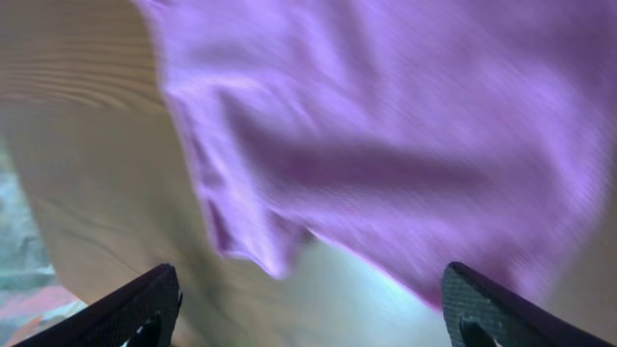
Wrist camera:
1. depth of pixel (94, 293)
62.1 cm.
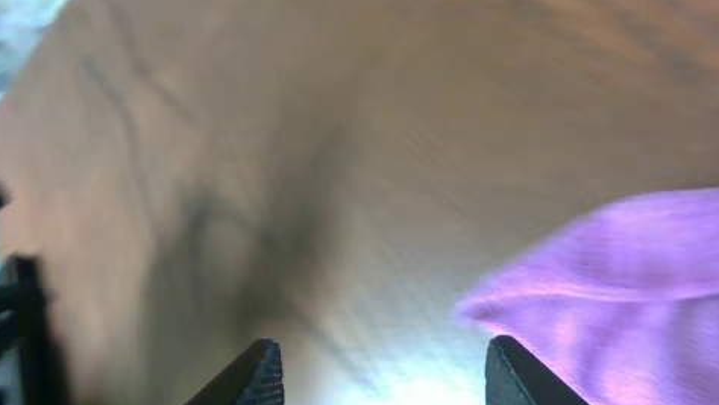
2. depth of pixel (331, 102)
29.3 cm.
